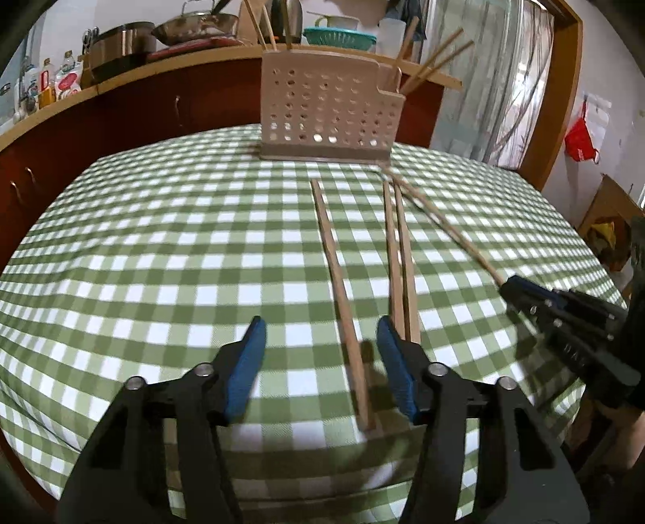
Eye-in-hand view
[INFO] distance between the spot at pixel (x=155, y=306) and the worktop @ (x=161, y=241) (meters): 0.066
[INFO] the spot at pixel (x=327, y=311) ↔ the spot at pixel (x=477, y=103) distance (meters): 1.847
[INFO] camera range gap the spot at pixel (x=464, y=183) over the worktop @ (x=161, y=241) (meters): 0.160
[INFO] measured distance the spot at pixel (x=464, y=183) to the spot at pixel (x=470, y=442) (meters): 0.359
